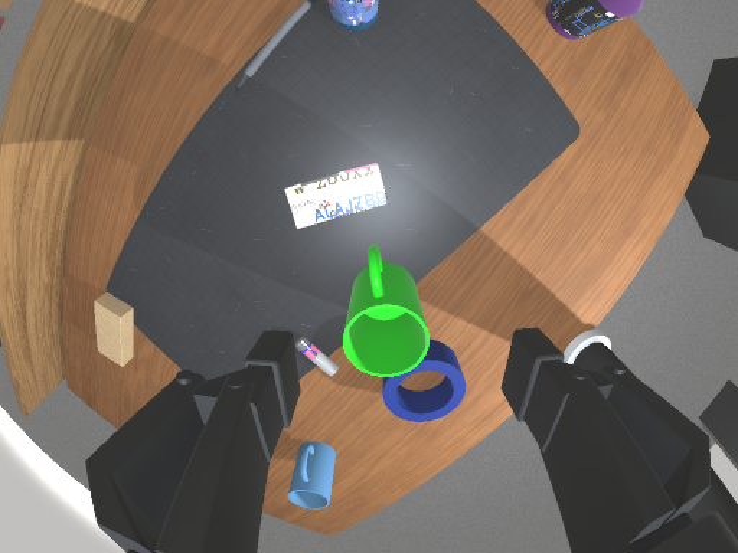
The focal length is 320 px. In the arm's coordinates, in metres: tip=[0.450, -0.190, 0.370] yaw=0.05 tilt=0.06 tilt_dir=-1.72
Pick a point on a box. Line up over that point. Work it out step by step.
Box: pixel (336, 195)
Spot straight below the gripper: (385, 215)
Gap right in the picture: about -0.053 m
Gap up in the picture: about 0.027 m
Picture right, in the arm's axes = (cos(yaw), sin(yaw)) = (cos(0.05), sin(0.05)) = (0.999, 0.050)
Picture up, in the arm's axes = (-sin(yaw), cos(yaw)) = (-0.050, 0.999)
Move = gap right * picture right + gap up * picture up = -0.053 * (0.999, 0.050) + 0.027 * (-0.050, 0.999) = (-0.054, 0.024) m
Goal = tip + move = (0.450, -0.190) + (-0.054, 0.024) = (0.396, -0.166) m
Length of the move = sqrt((-0.054)^2 + 0.024^2) = 0.059 m
Lined up before the move (within 0.02 m)? 0.059 >= 0.02, so no
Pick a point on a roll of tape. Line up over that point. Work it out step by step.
Roll of tape: pixel (430, 398)
Spot straight below the gripper: (385, 215)
Gap right in the picture: about 0.068 m
Gap up in the picture: about -0.251 m
Picture right, in the arm's axes = (cos(yaw), sin(yaw)) = (cos(0.05), sin(0.05)) = (0.999, 0.050)
Picture up, in the arm's axes = (-sin(yaw), cos(yaw)) = (-0.050, 0.999)
Move = gap right * picture right + gap up * picture up = 0.068 * (0.999, 0.050) + (-0.251) * (-0.050, 0.999) = (0.080, -0.247) m
Goal = tip + move = (0.450, -0.190) + (0.080, -0.247) = (0.530, -0.437) m
Length of the move = sqrt(0.080^2 + (-0.247)^2) = 0.260 m
Lined up before the move (within 0.02 m)? 0.260 >= 0.02, so no
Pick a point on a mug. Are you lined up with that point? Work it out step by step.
Mug: pixel (385, 329)
Spot straight below the gripper: (385, 215)
Gap right in the picture: about 0.000 m
Gap up in the picture: about -0.130 m
Picture right, in the arm's axes = (cos(yaw), sin(yaw)) = (cos(0.05), sin(0.05)) = (0.999, 0.050)
Picture up, in the arm's axes = (-sin(yaw), cos(yaw)) = (-0.050, 0.999)
Move = gap right * picture right + gap up * picture up = 0.000 * (0.999, 0.050) + (-0.130) * (-0.050, 0.999) = (0.007, -0.130) m
Goal = tip + move = (0.450, -0.190) + (0.007, -0.130) = (0.457, -0.320) m
Length of the move = sqrt(0.007^2 + (-0.130)^2) = 0.130 m
Lined up (within 0.02 m)? 0.130 >= 0.02, so no
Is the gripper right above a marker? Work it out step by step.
Marker: pixel (276, 41)
Spot straight below the gripper: (385, 215)
Gap right in the picture: about -0.122 m
Gap up in the picture: about 0.208 m
Picture right, in the arm's axes = (cos(yaw), sin(yaw)) = (cos(0.05), sin(0.05)) = (0.999, 0.050)
Picture up, in the arm's axes = (-sin(yaw), cos(yaw)) = (-0.050, 0.999)
Move = gap right * picture right + gap up * picture up = -0.122 * (0.999, 0.050) + 0.208 * (-0.050, 0.999) = (-0.132, 0.202) m
Goal = tip + move = (0.450, -0.190) + (-0.132, 0.202) = (0.318, 0.012) m
Length of the move = sqrt((-0.132)^2 + 0.202^2) = 0.241 m
Lined up (within 0.02 m)? 0.241 >= 0.02, so no
